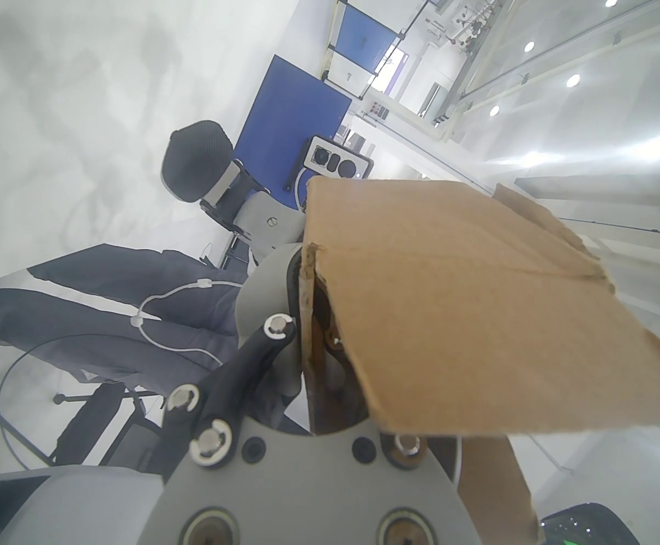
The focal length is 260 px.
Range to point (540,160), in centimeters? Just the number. 442.0
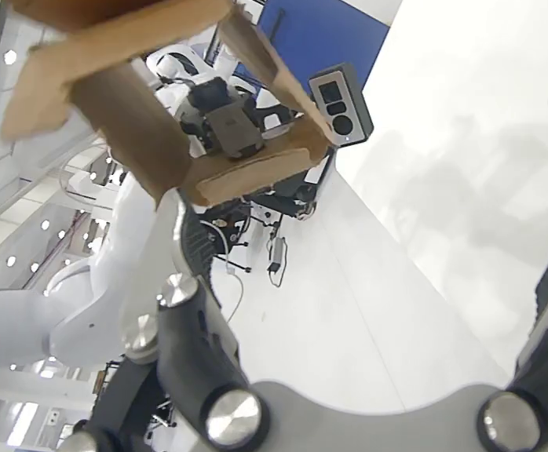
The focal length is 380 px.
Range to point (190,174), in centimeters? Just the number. 21.8
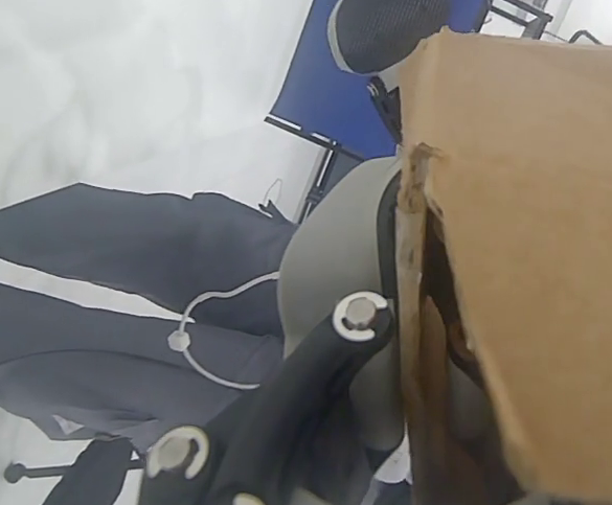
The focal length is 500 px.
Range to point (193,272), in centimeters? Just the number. 93.5
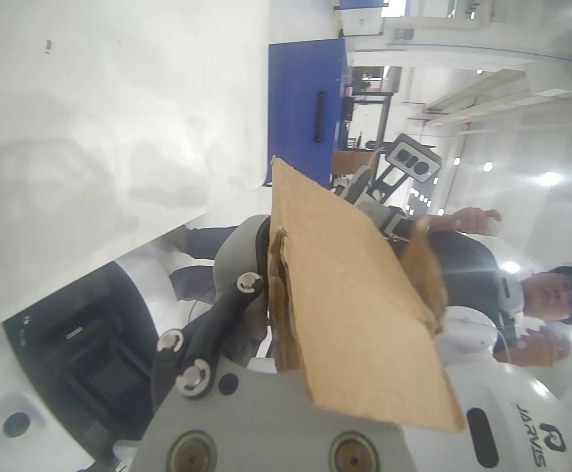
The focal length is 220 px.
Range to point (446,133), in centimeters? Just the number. 577.8
